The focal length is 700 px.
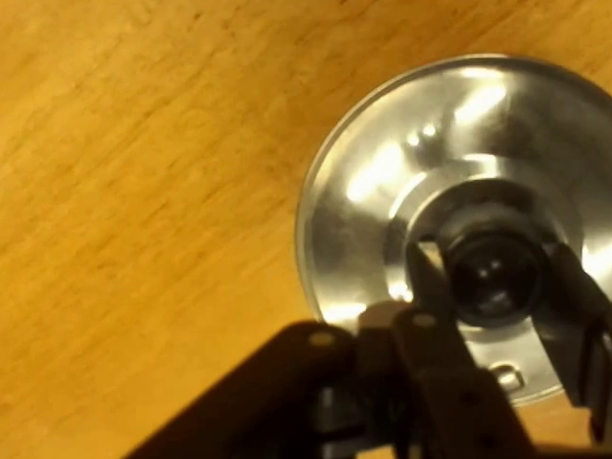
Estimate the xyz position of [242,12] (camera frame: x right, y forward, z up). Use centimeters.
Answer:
(-1.9, 21.2, 6.5)

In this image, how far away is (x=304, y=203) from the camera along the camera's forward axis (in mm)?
179

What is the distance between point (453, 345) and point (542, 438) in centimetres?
16.5

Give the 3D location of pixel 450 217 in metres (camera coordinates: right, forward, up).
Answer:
(0.034, 0.163, 0.003)

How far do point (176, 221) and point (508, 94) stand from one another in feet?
0.402

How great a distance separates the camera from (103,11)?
8.51 inches

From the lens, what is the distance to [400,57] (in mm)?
212

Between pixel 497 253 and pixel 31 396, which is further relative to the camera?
pixel 31 396

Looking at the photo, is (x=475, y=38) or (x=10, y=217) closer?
(x=475, y=38)

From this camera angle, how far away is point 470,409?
0.094 m

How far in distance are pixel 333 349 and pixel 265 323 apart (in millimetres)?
135

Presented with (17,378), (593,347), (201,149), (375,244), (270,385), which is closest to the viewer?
(270,385)

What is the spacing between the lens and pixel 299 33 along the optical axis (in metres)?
0.212

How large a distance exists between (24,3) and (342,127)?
0.367 feet

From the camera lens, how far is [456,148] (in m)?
0.168

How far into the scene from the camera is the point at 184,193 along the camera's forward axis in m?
0.236

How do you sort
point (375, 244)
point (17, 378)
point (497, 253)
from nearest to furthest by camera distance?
point (497, 253), point (375, 244), point (17, 378)

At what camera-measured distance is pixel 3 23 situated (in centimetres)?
22.1

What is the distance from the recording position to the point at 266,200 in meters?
0.234

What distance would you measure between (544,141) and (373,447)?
0.086 metres

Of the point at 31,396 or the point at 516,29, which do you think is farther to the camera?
the point at 31,396

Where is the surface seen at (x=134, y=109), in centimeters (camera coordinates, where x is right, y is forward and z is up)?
(-5.4, 22.7, 3.8)

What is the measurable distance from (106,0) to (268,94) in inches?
2.16
